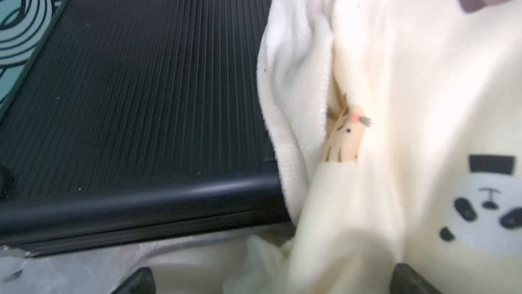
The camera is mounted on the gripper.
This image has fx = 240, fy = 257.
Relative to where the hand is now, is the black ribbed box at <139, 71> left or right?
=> Left
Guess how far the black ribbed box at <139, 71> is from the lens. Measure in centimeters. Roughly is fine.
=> Approximately 16 centimetres
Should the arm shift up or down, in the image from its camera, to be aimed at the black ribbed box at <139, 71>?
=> Up
